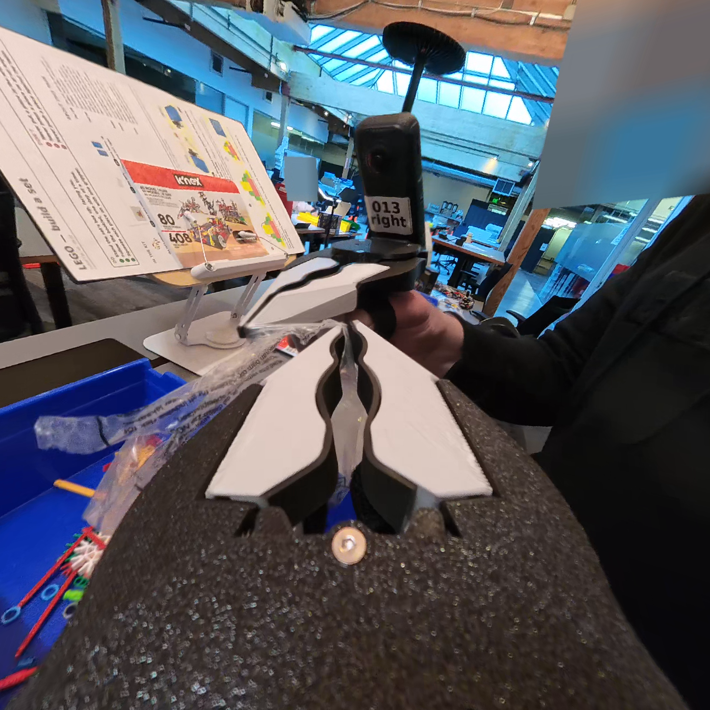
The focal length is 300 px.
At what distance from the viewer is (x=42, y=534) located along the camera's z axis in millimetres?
258

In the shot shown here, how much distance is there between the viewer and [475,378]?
0.339m

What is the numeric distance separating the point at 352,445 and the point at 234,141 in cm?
66.3

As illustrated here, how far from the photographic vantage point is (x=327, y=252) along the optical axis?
0.781 feet

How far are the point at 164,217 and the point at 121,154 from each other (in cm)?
8.5

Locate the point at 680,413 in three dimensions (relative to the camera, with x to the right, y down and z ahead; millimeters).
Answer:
(237, 43, 217)

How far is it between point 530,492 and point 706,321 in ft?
0.922

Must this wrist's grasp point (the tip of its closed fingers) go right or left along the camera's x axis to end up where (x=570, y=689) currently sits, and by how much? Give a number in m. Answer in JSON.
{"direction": "right", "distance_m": 0.027}

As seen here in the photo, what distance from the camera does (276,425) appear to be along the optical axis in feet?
0.260

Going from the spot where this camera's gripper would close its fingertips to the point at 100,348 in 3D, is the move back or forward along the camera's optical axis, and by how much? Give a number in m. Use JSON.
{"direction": "forward", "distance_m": 0.327}

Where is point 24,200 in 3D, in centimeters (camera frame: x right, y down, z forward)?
(-31.7, -14.8, 28.6)

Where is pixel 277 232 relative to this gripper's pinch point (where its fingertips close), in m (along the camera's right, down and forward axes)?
(-0.157, -0.232, 0.453)

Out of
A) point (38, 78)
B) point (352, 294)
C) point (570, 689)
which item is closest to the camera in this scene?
point (570, 689)

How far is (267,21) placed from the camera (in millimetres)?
3510

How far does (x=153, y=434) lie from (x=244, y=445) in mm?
97

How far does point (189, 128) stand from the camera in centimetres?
49.6

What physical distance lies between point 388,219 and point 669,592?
1.034 feet

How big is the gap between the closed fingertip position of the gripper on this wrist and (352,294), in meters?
0.026

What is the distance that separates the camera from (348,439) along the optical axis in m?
0.162

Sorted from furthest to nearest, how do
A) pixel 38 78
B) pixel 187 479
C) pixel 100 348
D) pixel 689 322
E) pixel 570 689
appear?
pixel 100 348 → pixel 38 78 → pixel 689 322 → pixel 187 479 → pixel 570 689

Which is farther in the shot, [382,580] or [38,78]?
[38,78]

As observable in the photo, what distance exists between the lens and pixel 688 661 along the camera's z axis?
6.84 inches

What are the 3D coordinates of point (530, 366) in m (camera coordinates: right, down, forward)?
(0.223, 0.014, 0.380)

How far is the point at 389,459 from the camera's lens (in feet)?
0.231

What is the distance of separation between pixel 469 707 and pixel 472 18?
16.491 feet

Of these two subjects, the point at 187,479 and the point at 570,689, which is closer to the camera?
the point at 570,689
